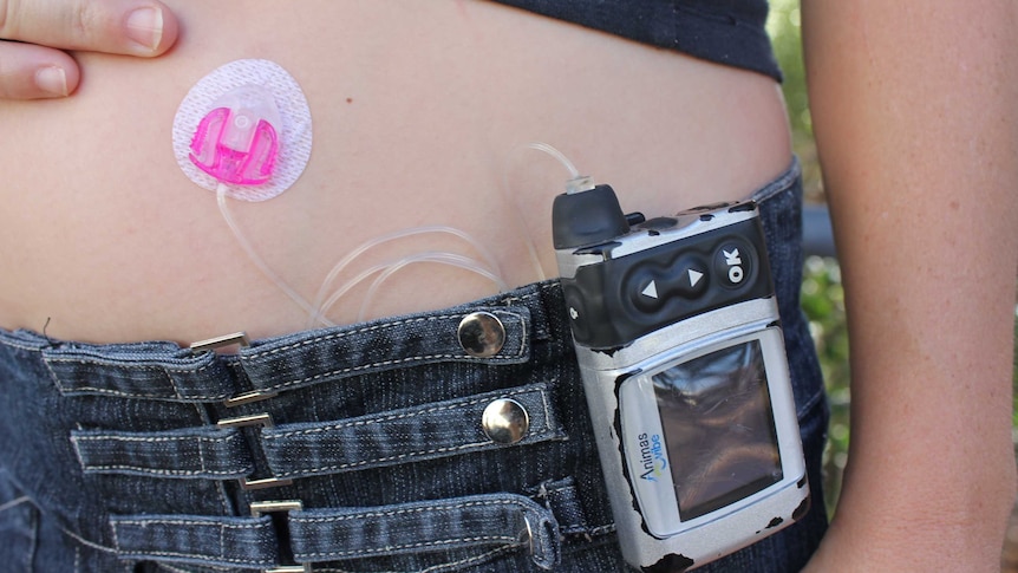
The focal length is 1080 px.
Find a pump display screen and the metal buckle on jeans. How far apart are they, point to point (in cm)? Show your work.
Pump display screen: pixel (717, 428), depth ≈ 24.5 cm
Metal buckle on jeans: pixel (226, 344), depth ≈ 24.9 cm
Gap across the image ≈ 11.4 cm
Depth gap = 24.9 - 24.5 = 0.4 cm
Straight-line distance = √(gap across the image² + depth gap²) = √(11.4² + 0.4²) = 11.4 cm
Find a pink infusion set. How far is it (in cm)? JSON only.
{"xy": [239, 137], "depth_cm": 25.1}
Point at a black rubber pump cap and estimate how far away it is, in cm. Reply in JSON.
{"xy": [587, 217], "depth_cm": 23.5}
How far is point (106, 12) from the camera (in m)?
0.251
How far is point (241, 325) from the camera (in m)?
0.257
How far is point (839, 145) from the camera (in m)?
0.289
